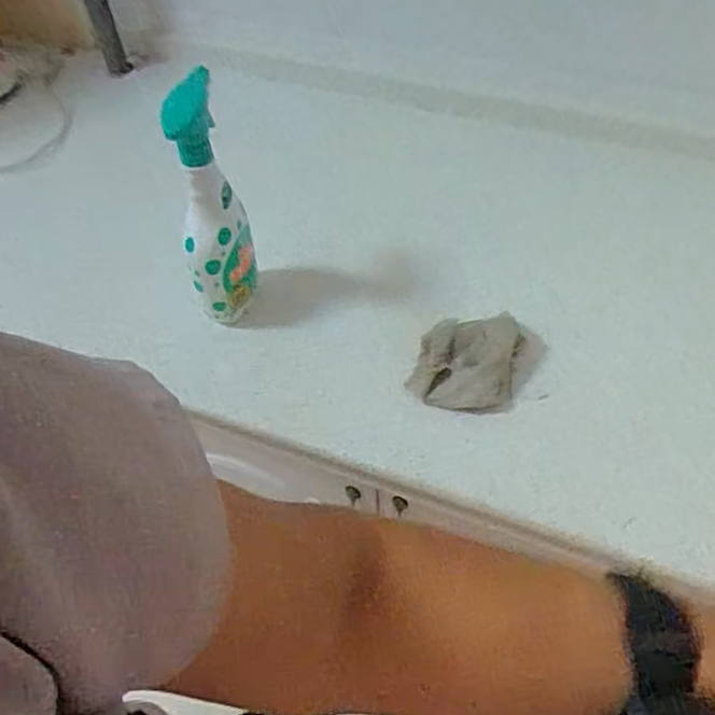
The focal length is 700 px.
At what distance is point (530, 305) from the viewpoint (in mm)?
736

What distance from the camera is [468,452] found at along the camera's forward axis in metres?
0.67

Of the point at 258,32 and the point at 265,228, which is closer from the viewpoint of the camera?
the point at 258,32

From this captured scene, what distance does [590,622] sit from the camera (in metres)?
0.30

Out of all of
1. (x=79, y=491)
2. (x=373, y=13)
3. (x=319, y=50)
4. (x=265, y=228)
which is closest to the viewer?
(x=79, y=491)

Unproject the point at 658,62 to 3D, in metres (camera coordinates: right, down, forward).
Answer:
(0.375, -0.367, 0.868)

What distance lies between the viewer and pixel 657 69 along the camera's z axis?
0.88m

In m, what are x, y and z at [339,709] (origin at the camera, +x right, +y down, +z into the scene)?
(-0.008, 0.158, 0.312)

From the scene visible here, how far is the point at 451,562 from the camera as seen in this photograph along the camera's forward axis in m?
0.31

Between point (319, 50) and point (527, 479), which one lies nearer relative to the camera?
point (527, 479)

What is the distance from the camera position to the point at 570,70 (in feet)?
2.91

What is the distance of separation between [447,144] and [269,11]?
321 mm

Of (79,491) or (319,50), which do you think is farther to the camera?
(319,50)

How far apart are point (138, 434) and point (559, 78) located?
83.1 cm

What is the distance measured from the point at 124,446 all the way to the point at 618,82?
0.87m

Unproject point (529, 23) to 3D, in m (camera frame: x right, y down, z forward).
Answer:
(0.208, -0.406, 0.845)

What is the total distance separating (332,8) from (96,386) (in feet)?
2.39

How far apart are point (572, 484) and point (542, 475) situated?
0.097 ft

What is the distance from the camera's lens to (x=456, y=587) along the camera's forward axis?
30.3cm

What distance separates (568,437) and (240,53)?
73.0 centimetres

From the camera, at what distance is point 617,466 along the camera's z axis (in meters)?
0.66

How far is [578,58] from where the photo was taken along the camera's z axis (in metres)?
0.87

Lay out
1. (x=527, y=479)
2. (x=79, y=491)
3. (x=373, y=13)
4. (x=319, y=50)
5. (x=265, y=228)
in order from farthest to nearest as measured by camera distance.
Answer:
(x=265, y=228) > (x=319, y=50) > (x=373, y=13) > (x=527, y=479) > (x=79, y=491)
